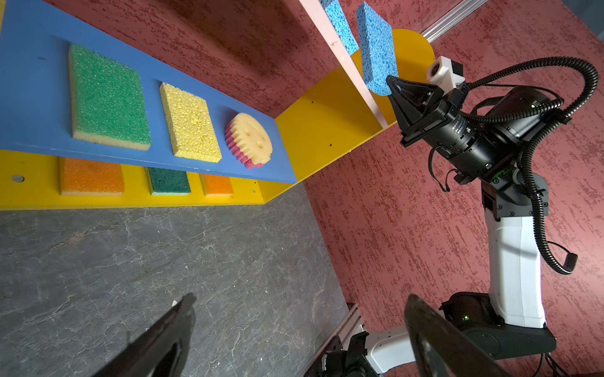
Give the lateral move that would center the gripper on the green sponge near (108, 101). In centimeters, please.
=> left: 22.5 cm
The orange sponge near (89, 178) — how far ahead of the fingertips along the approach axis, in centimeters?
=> approximately 23.0 cm
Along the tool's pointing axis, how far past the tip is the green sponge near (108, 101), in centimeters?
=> approximately 21.0 cm
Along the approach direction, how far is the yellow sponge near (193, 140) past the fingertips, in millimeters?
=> approximately 275 mm
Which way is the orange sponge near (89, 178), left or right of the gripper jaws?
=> left
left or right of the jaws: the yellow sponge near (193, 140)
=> left
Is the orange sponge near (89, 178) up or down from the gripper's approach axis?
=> down
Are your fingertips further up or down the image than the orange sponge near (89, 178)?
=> down
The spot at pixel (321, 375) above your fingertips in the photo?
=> no
